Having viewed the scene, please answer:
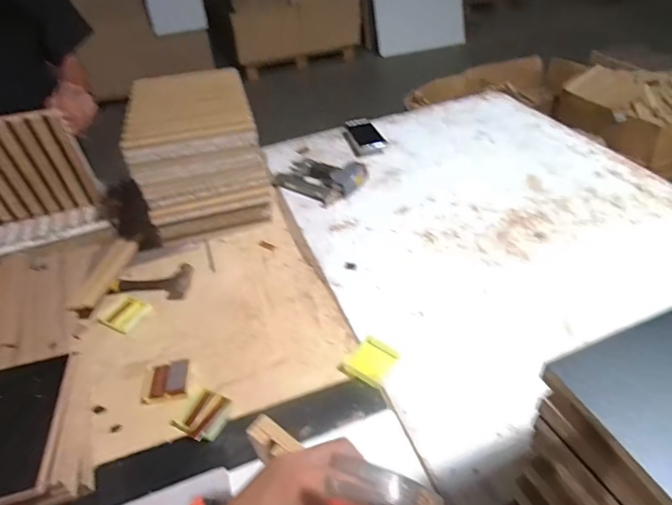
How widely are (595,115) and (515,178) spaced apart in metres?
1.045

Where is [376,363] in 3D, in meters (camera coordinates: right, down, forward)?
(0.062, 0.169, 0.659)

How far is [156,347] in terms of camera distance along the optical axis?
73.6 centimetres

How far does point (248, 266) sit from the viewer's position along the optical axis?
861 millimetres

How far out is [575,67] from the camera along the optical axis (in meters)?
2.129

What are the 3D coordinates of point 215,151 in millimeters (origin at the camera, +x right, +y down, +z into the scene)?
(-221, -185, 799)

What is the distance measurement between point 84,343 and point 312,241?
447mm

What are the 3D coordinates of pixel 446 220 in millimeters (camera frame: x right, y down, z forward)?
(231, -67, 907)

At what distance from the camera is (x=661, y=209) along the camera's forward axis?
0.885 meters

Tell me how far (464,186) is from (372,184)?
211mm

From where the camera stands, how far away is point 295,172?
3.497ft

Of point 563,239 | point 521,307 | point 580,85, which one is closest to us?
point 521,307

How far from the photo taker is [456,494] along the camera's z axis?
1.743 feet

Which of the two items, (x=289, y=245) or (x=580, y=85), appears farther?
(x=580, y=85)

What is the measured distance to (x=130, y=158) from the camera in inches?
29.47

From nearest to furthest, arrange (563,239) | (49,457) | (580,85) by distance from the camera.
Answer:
(49,457) → (563,239) → (580,85)

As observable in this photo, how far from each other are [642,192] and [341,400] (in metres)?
0.797

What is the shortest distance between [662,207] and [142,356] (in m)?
1.044

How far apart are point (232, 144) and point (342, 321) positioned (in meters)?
0.383

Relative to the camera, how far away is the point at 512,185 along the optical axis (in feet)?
3.222

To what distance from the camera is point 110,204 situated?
1.007 m

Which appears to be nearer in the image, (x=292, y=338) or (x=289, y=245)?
(x=292, y=338)
